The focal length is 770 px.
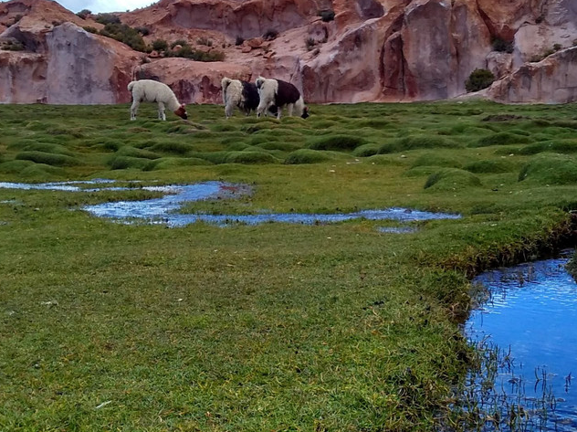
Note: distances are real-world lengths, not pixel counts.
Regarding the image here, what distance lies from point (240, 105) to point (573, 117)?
54.9 ft

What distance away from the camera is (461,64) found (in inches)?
2711

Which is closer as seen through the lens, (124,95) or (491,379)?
(491,379)

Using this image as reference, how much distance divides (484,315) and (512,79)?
5297cm

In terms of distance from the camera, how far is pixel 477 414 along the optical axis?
18.8ft

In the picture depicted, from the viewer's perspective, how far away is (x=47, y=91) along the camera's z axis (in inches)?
3016

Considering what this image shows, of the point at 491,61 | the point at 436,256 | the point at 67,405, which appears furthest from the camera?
the point at 491,61

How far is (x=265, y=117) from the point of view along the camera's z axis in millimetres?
37641

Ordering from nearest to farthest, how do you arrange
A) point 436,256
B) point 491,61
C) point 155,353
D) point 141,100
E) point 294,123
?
point 155,353, point 436,256, point 294,123, point 141,100, point 491,61

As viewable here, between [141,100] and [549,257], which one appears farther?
[141,100]

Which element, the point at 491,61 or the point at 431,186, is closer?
the point at 431,186

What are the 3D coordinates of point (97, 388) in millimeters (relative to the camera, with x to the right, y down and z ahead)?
(-1350, 1213, 5567)

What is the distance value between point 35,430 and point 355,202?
1072 cm

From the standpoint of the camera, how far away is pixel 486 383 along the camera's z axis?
6.27m

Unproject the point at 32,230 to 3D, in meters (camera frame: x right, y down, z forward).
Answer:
(-3.96, 0.21, 12.04)

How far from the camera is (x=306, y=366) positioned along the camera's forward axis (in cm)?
599

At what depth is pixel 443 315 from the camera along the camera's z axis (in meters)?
7.55

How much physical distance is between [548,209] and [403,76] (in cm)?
5988

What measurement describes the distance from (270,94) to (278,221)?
81.8ft

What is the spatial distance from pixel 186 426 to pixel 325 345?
5.83 feet

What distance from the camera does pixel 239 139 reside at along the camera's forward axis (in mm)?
27561

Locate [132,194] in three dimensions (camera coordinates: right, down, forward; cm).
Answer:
(-334, -46, 1657)

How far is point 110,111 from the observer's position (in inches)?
1943
